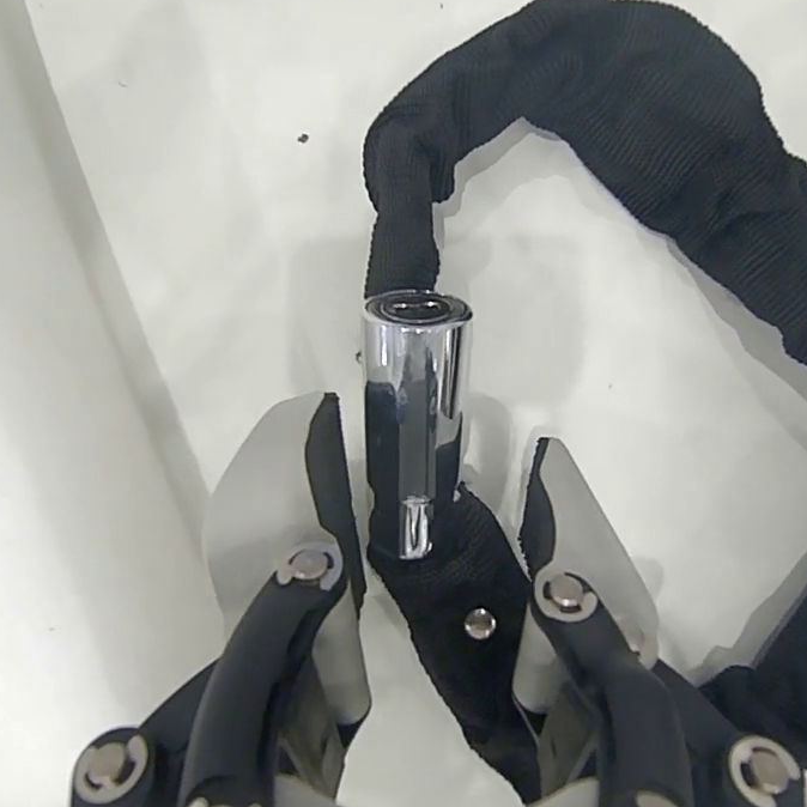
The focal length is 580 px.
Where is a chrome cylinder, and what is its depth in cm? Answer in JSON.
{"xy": [413, 422], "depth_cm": 9.9}
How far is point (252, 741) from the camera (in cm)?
6.7
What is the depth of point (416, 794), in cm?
14.4
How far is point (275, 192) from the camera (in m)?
0.135
